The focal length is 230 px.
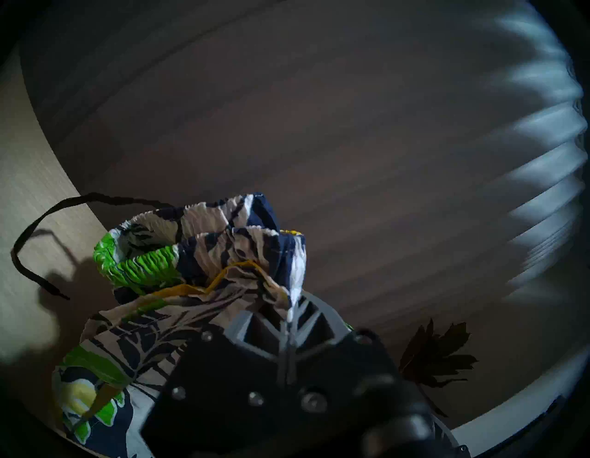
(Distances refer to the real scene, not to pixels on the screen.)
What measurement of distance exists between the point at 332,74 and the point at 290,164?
29.7 centimetres

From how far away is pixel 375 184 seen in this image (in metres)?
0.799

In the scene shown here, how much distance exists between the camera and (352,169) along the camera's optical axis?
76.7 cm

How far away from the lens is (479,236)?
974 mm

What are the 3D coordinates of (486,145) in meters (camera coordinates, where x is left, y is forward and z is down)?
(-0.778, 0.762, -0.324)

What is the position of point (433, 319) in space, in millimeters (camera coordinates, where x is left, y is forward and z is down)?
(-882, 1272, 568)

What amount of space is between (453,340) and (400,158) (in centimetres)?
95.6

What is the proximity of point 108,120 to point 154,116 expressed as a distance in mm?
163

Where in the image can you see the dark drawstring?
(31, 230)

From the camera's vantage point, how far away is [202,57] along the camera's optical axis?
0.565 m

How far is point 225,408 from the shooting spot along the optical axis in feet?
0.165

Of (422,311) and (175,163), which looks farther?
(422,311)

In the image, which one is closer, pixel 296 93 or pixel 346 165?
pixel 296 93

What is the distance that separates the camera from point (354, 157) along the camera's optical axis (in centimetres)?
74.8

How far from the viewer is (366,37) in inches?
22.57

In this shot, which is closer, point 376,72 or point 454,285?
point 376,72

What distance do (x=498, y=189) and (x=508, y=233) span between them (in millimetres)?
327

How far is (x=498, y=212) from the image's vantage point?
0.919m
